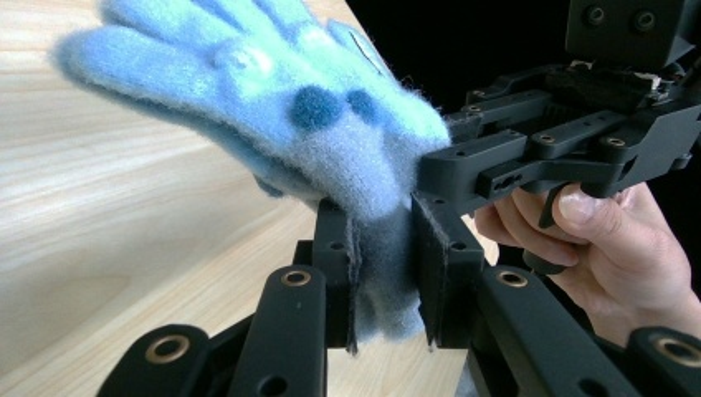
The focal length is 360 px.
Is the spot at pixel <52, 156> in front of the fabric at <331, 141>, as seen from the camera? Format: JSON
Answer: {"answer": false}
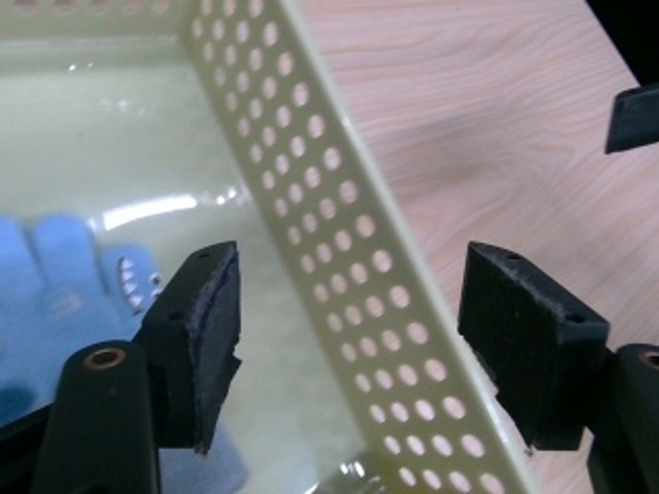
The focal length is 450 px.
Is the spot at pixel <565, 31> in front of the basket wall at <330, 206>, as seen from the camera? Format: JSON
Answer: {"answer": false}
